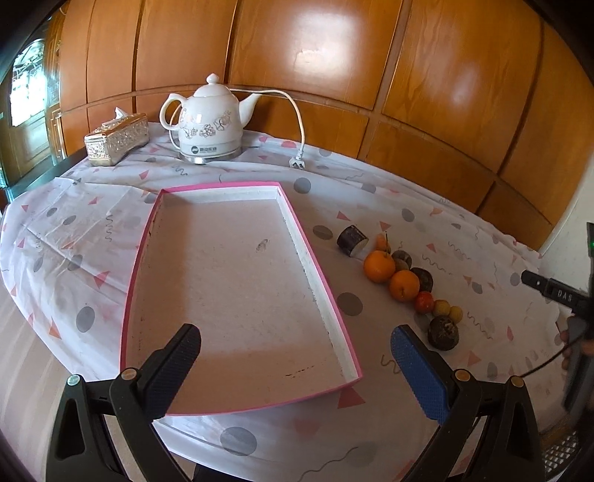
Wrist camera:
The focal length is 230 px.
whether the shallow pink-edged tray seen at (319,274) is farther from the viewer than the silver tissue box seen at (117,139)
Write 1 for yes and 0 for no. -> 0
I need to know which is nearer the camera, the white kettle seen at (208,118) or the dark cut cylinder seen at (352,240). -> Looks like the dark cut cylinder.
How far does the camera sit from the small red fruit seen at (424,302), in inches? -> The camera is 9.6 inches from the small red fruit seen at (424,302).
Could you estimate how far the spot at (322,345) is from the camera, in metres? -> It's about 0.202 metres away.
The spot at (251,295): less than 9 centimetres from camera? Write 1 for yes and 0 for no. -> 0
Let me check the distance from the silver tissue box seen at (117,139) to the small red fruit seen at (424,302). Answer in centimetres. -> They're about 71.4 centimetres apart.
